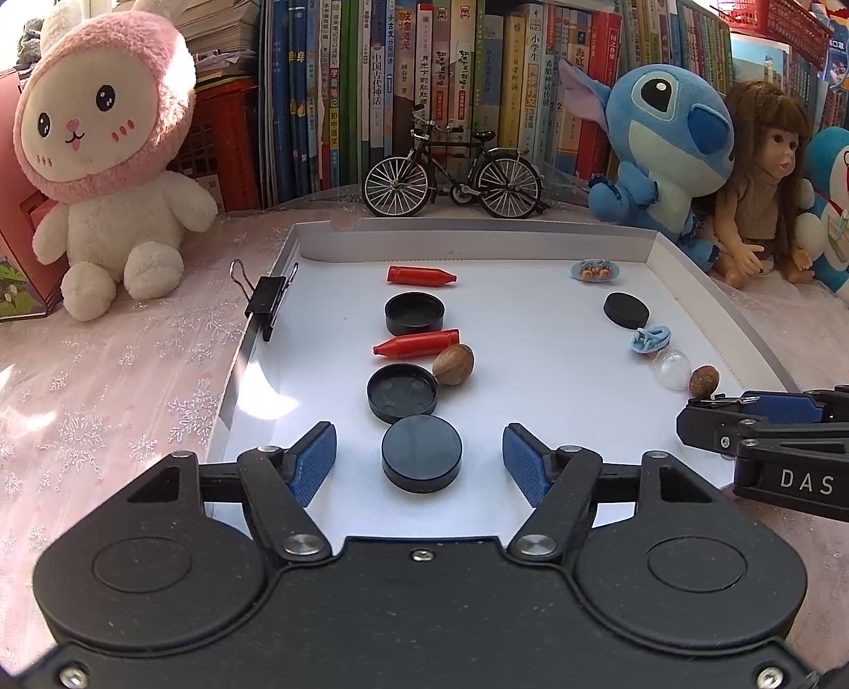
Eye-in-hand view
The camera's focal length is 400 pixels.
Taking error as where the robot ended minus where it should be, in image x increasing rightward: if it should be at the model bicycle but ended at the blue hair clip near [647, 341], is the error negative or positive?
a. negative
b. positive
b. positive
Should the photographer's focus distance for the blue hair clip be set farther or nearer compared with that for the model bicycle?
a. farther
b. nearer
b. nearer
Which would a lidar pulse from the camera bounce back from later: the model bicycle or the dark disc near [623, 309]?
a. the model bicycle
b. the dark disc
a. the model bicycle
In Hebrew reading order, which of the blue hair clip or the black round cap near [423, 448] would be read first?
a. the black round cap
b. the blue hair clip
b. the blue hair clip
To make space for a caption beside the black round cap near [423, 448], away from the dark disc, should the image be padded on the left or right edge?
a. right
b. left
b. left
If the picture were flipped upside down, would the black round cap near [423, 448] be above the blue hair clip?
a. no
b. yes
b. yes
